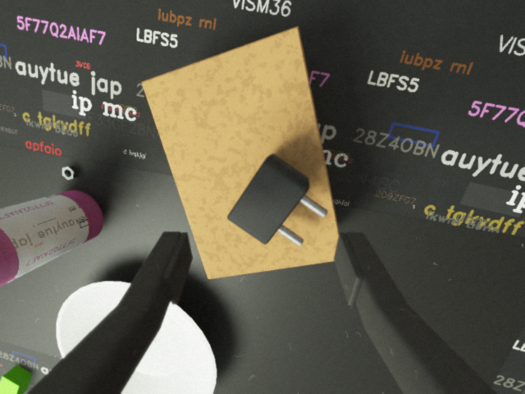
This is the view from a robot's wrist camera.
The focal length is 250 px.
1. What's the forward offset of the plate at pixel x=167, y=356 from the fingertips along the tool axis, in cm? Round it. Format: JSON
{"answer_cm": 5}
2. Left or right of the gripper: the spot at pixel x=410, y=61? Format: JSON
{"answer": "right"}
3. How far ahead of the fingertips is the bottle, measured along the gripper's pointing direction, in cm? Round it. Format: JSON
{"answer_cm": 6}
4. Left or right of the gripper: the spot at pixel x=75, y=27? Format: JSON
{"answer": "left"}
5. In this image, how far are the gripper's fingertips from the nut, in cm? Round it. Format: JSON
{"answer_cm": 19}
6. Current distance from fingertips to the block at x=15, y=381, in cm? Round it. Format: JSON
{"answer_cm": 37}
